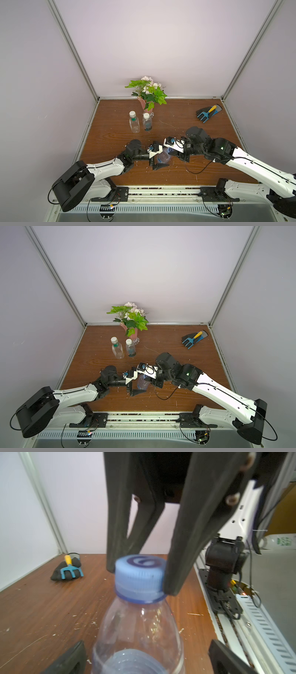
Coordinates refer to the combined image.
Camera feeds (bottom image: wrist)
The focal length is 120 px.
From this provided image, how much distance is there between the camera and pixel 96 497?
588 mm

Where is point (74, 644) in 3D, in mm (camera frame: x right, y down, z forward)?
(-164, 169, 261)

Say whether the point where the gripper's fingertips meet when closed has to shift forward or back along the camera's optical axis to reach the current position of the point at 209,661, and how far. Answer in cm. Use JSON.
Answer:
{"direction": "forward", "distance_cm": 13.1}

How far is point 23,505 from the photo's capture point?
53.8cm

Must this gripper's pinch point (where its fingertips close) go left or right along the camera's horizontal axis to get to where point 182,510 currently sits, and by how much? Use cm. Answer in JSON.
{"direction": "right", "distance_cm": 1.8}

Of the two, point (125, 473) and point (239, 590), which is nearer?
point (125, 473)

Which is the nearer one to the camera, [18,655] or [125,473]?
[125,473]

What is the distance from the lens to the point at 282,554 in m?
0.563

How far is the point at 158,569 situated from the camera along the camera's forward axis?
6.7 cm

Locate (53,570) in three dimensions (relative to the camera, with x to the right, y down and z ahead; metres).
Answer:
(-0.429, 0.034, 0.554)

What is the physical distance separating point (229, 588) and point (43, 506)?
85.3 centimetres

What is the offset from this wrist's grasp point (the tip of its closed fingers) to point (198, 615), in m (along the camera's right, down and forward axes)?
(0.132, 0.069, 0.222)

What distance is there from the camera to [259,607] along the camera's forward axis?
1.069 ft

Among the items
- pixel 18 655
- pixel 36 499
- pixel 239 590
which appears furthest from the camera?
pixel 36 499

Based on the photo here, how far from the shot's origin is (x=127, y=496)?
2.90 inches

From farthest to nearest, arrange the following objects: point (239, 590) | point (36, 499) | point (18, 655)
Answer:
point (36, 499) → point (239, 590) → point (18, 655)

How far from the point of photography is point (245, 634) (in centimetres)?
26.6

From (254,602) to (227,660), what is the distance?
36.8cm

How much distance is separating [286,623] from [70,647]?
1.620 feet

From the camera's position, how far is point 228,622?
295mm

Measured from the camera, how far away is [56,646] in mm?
257

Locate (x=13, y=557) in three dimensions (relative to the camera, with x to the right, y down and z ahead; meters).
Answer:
(-0.546, -0.021, 0.496)

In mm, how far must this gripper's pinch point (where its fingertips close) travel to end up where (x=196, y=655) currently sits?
203

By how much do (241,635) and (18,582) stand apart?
0.766 metres

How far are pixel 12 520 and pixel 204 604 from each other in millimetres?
762

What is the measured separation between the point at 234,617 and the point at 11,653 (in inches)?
20.35

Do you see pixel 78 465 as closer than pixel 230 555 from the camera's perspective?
No
